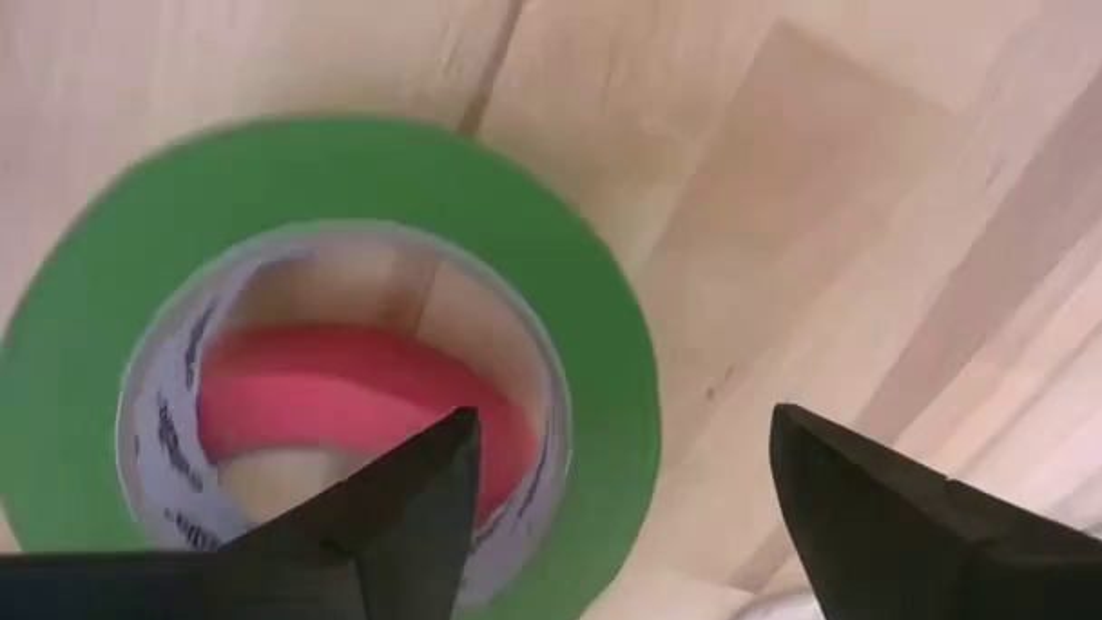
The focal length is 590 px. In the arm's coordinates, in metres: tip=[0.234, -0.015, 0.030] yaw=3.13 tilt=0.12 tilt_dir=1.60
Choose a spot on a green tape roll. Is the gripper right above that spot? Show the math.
Green tape roll: at (260, 178)
Spot straight below the gripper: (629, 417)
Error right in the picture ≈ -0.063 m
Error up in the picture ≈ 0.043 m
Picture right, in the arm's axes = (cos(yaw), sin(yaw)) = (cos(3.13), sin(3.13)) = (-1.000, 0.012)
Picture up, in the arm's axes = (-sin(yaw), cos(yaw)) = (-0.012, -1.000)
Move = error right × picture right + error up × picture up = -0.063 × (-1.000, 0.012) + 0.043 × (-0.012, -1.000) = (0.062, -0.044) m
Goal = tip + move = (0.234, -0.015) + (0.062, -0.044) = (0.296, -0.059) m
Distance to move = √(0.062² + (-0.044)²) = 0.076 m
Lined up (within 0.02 m)? 0.076 ≥ 0.02, so no
